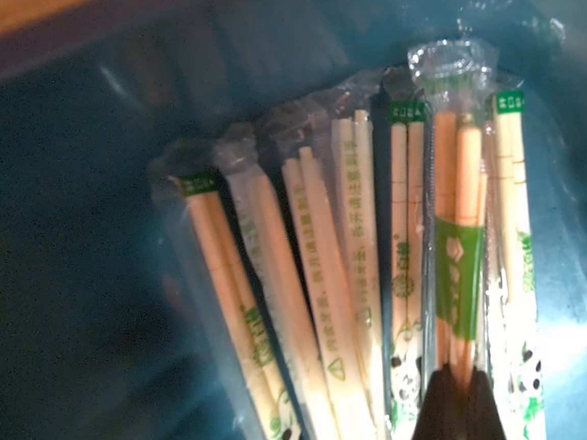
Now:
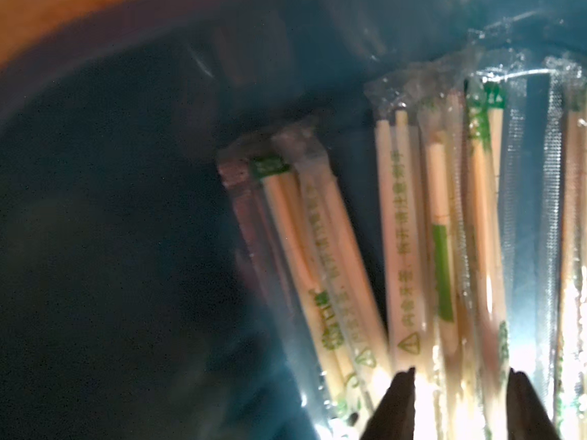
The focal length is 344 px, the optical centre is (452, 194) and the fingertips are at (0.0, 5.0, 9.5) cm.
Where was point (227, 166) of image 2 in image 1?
[157, 181]
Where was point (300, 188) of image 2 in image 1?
[230, 201]
